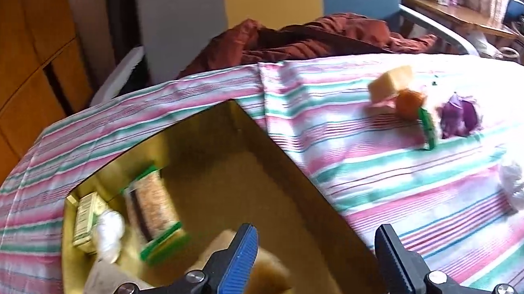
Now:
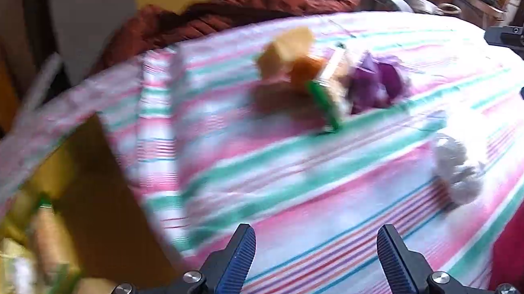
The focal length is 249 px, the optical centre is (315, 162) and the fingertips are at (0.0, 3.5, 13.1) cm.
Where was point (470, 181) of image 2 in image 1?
out of view
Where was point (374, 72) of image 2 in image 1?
[460, 107]
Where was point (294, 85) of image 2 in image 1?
[397, 110]
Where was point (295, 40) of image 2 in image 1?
[402, 75]
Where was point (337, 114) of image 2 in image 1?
[435, 136]
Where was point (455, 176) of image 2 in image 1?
[515, 187]
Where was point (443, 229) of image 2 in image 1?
[504, 228]
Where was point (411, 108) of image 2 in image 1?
[482, 139]
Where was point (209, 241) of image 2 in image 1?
[344, 214]
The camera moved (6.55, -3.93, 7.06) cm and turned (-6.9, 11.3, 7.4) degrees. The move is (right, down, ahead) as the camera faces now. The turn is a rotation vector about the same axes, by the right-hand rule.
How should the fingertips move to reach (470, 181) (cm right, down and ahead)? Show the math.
In image 1: out of view, so can't triangulate
Depth ≈ 19.0 cm
Right of the camera ≈ 13.8 cm
Down from the camera ≈ 1.7 cm
Offset = (right, down, depth) - fingertips = (13.8, 1.7, 19.0) - (0.0, 3.5, 13.1) = (13.8, -1.8, 5.9) cm
Between the fingers? no
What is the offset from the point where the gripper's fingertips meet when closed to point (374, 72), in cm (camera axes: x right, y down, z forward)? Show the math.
In image 1: (460, 107)
Lens distortion: too large to triangulate
Depth ≈ 25.5 cm
Right of the camera ≈ 6.4 cm
Down from the camera ≈ -9.9 cm
Offset = (right, down, depth) - fingertips = (6.4, -9.9, 25.5) - (0.0, 3.5, 13.1) = (6.4, -13.4, 12.4) cm
Between the fingers? no
